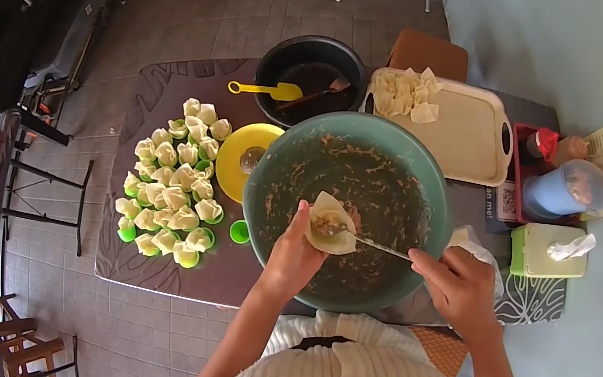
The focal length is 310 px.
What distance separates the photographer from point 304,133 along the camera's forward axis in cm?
56.5

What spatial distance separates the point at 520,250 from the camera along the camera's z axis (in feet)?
1.82

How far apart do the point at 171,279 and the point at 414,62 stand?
1016 mm

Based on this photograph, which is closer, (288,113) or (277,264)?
(277,264)

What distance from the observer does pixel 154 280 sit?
63.6 centimetres

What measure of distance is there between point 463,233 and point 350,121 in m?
0.34

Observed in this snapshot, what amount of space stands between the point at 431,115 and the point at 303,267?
490 mm

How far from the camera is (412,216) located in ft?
1.96

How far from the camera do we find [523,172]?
2.056 ft

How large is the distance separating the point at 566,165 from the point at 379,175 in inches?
16.37

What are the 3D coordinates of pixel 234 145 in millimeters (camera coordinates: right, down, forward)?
(-149, -96, 682)

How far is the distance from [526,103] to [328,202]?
0.71 meters

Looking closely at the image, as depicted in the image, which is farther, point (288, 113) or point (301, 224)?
point (288, 113)

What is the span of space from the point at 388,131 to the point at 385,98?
0.16 metres

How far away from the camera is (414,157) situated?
0.55 meters

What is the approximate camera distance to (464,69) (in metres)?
1.03

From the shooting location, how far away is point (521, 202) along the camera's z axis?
605 mm

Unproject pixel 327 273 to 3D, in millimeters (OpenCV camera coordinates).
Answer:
(51, 169, 607)

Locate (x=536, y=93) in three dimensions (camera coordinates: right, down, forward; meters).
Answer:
(0.745, -0.328, 0.761)

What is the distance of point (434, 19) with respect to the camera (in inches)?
63.32
